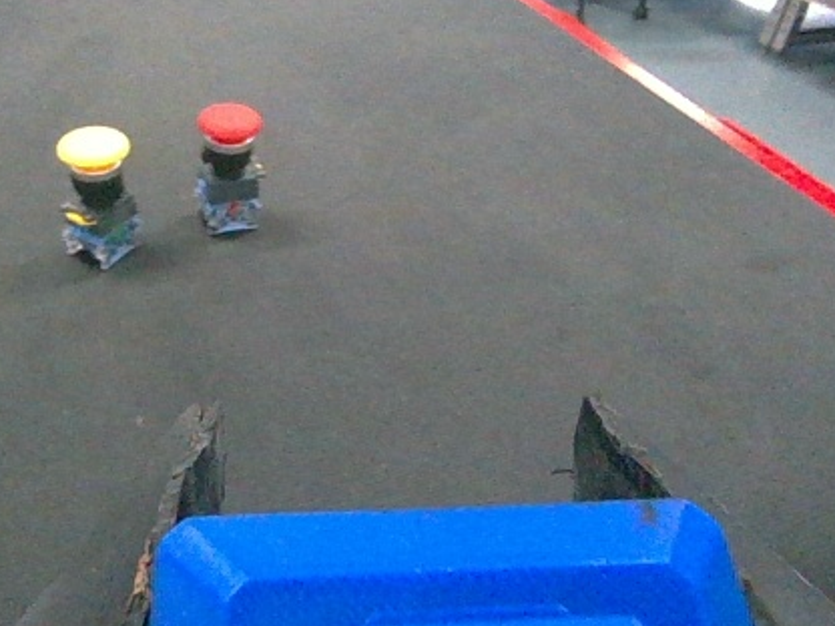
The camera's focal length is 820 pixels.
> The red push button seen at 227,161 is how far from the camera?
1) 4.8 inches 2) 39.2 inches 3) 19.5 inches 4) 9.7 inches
3
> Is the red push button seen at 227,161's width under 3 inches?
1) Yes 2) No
1
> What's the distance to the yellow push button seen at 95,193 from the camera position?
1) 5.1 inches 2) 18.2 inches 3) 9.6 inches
2
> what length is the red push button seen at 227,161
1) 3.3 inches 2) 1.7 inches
1
